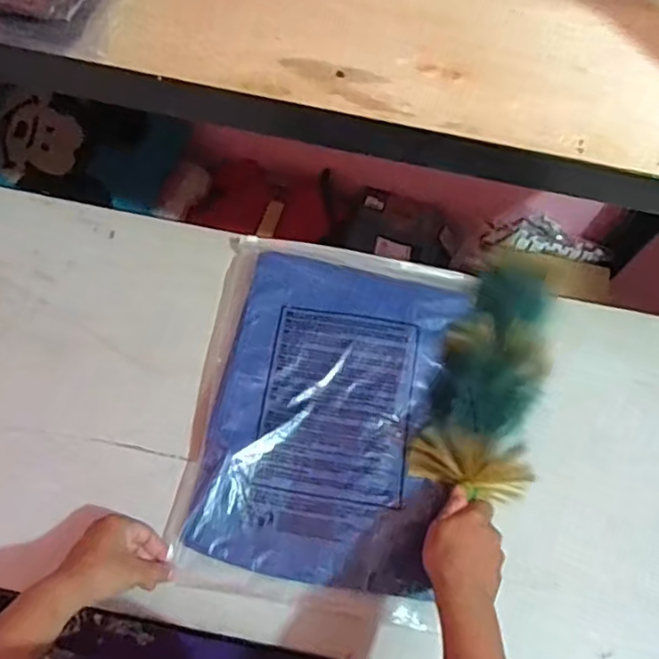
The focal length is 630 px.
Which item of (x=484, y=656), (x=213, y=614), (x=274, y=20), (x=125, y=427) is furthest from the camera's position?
(x=274, y=20)

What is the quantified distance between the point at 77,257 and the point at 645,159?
0.647 m

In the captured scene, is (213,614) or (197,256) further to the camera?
(197,256)

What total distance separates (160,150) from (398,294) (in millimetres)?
649

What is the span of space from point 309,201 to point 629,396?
744 millimetres

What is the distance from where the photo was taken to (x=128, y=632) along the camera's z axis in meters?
1.157

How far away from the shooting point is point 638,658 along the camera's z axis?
0.624 metres

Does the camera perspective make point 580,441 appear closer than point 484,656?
No

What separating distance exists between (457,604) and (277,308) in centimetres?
35.1

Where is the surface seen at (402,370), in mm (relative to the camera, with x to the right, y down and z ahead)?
(79, 45, 692)

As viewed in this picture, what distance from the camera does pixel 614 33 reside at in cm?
77.4

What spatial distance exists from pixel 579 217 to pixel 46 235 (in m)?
1.019

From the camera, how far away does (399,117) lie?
68.2 cm

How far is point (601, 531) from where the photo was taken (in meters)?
0.686

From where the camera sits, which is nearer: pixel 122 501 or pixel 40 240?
pixel 122 501

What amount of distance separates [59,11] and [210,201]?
0.636 meters

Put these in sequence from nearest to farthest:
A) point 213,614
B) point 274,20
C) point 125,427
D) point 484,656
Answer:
1. point 484,656
2. point 213,614
3. point 125,427
4. point 274,20

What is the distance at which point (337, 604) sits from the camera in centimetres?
60.7

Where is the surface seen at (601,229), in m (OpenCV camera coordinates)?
(0.547, -0.203, 1.311)

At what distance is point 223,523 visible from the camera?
2.021 feet

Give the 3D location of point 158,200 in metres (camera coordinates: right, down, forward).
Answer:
(-0.331, -0.248, 1.195)

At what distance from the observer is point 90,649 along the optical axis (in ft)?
3.679

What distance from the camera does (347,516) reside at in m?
0.632
